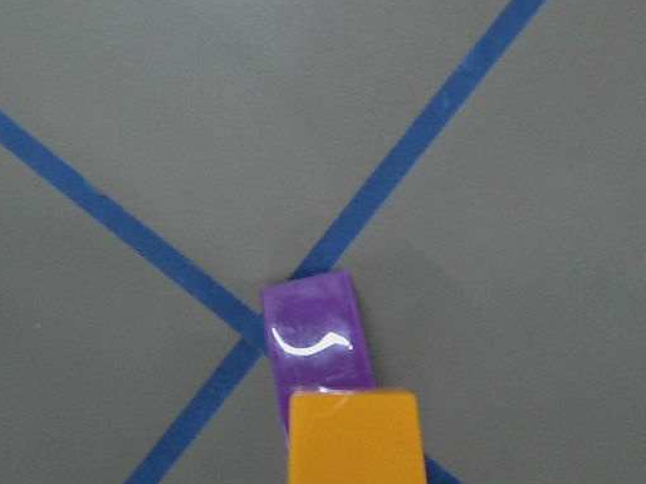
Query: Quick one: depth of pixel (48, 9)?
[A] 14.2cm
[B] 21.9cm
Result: B
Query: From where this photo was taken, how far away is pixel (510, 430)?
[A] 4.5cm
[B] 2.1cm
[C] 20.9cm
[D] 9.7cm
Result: C
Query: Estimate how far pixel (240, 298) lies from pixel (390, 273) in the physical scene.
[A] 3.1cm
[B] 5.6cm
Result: B
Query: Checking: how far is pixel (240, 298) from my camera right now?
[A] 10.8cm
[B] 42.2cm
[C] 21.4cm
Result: C
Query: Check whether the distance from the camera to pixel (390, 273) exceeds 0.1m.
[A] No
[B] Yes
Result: B
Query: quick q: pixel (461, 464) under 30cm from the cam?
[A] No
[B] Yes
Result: B
